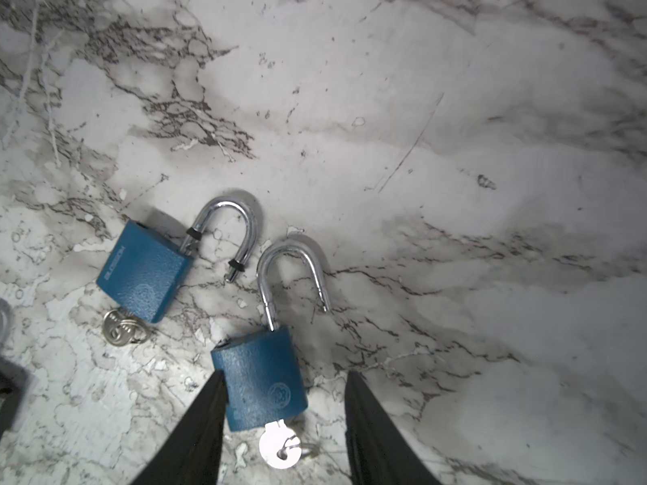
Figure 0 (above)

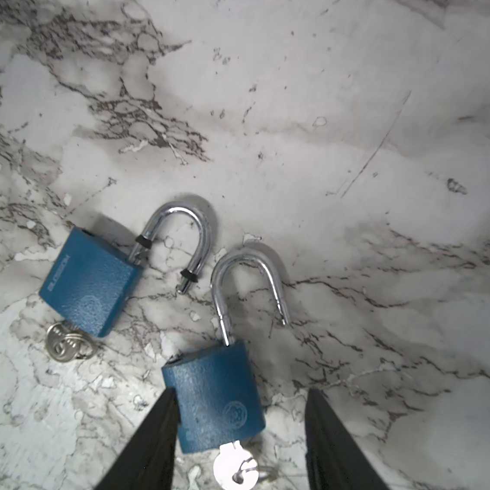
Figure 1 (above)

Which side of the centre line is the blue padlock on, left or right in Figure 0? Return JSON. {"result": "left"}
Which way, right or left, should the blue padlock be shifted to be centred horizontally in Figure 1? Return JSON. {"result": "right"}
